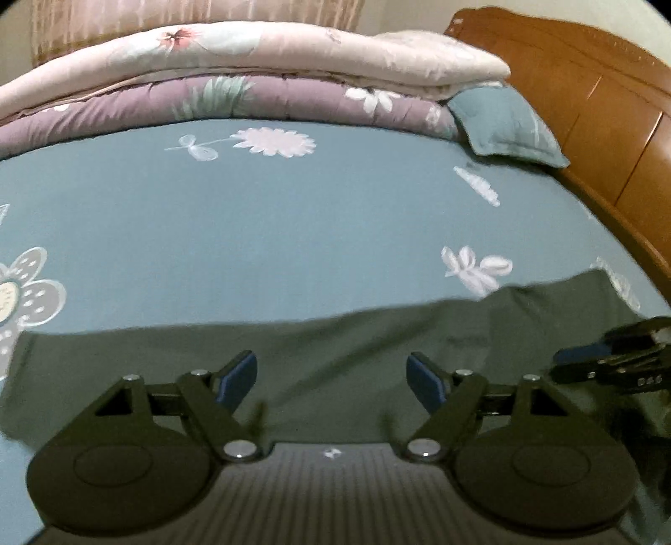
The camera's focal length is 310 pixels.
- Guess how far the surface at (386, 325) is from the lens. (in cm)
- Around 25.5 cm.
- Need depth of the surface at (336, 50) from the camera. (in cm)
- Roughly 52.2 cm.
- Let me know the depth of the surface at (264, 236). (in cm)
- That's 31.3 cm.
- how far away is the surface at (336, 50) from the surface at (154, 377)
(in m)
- Approximately 0.659 m.
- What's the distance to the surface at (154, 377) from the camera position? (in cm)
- Its depth is about 18.0 cm.
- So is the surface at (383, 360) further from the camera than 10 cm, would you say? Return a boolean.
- True
